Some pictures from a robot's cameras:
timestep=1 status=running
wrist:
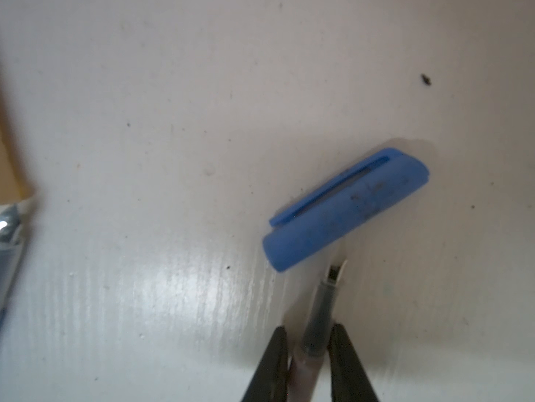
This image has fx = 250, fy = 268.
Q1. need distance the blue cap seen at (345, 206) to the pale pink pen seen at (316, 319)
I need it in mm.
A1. 44

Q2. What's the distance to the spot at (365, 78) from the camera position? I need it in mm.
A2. 78

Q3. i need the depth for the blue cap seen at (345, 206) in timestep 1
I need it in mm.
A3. 76

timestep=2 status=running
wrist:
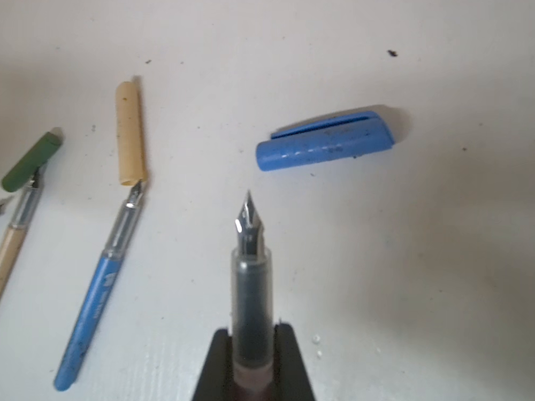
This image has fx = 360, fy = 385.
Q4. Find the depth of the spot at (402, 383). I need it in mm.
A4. 144

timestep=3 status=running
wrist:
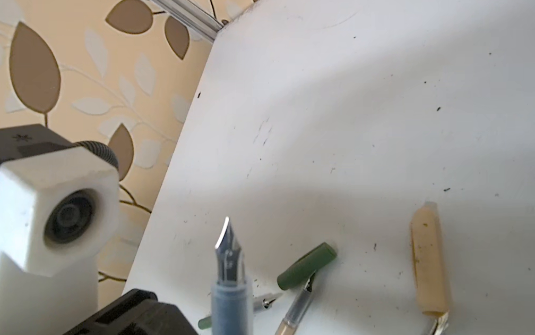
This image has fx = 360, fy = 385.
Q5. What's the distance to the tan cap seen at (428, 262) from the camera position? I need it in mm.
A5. 217

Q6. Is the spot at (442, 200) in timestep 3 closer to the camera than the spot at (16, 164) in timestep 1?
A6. no

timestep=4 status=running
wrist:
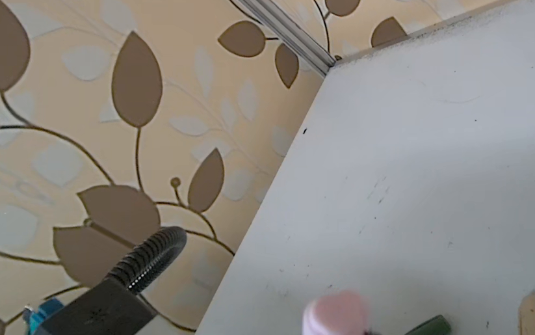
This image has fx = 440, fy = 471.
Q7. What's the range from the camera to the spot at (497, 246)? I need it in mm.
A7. 359

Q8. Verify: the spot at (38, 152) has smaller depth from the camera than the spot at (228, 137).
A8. yes

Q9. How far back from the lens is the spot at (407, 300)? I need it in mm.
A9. 416

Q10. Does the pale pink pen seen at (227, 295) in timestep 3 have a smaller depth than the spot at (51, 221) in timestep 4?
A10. yes

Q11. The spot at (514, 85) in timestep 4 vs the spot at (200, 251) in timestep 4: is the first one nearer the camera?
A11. yes

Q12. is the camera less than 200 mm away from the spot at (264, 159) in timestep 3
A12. no

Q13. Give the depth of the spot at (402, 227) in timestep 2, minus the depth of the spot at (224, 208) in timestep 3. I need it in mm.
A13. -302

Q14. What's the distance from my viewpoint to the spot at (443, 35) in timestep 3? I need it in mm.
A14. 287

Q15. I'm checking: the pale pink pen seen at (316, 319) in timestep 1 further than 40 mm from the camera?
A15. yes

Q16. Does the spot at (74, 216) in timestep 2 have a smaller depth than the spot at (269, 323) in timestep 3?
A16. yes

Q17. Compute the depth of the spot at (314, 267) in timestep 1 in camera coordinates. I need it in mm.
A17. 92

